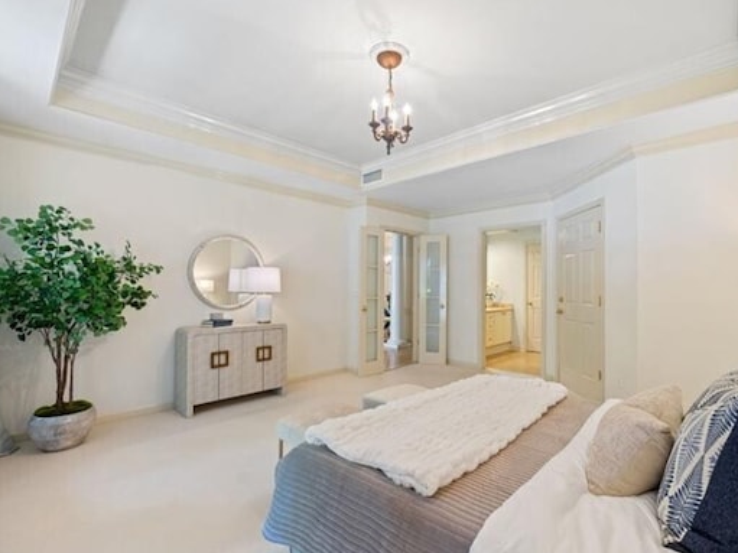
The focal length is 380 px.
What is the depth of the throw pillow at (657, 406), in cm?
140.4
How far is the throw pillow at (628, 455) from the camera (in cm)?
116.6
